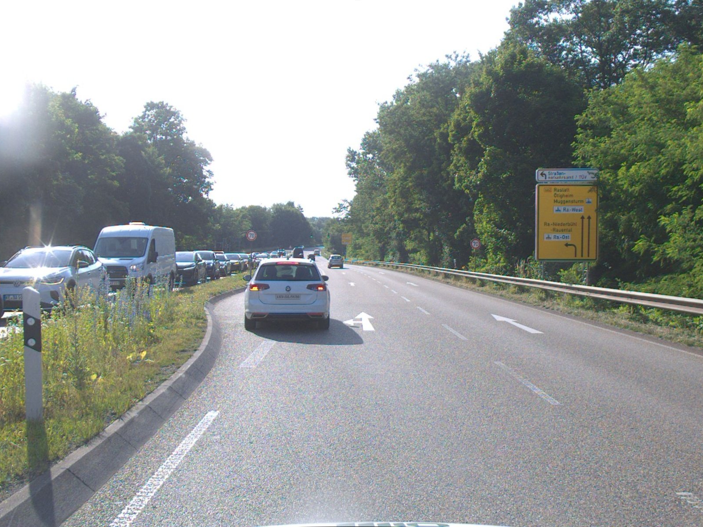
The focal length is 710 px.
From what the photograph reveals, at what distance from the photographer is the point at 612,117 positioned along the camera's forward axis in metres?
33.0

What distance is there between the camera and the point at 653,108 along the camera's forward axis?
1137 inches

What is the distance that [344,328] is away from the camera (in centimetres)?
1515

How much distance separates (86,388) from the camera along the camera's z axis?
6.91 m

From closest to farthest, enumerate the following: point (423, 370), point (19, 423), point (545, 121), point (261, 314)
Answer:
point (19, 423) → point (423, 370) → point (261, 314) → point (545, 121)

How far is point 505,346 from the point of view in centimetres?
1234

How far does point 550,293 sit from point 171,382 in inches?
797

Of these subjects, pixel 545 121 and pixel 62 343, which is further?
pixel 545 121

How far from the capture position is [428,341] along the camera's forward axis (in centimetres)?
1274

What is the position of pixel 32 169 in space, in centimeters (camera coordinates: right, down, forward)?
(-1892, -532, 4219)

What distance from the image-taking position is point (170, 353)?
9.47 metres

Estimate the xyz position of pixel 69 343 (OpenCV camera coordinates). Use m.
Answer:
(-3.64, 0.99, 9.19)

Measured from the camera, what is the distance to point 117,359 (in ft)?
28.5

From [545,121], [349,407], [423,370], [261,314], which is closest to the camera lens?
[349,407]

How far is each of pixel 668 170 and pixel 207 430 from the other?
23.0 meters

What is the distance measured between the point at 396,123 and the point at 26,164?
1137 inches

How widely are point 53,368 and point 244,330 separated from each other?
777cm

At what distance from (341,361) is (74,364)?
3.87 metres

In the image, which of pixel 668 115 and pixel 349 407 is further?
pixel 668 115

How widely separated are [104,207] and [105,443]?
5722cm

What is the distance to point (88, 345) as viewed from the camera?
9.36 m

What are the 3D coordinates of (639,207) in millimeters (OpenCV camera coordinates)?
(10995, -2020, 27032)

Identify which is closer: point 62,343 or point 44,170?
point 62,343
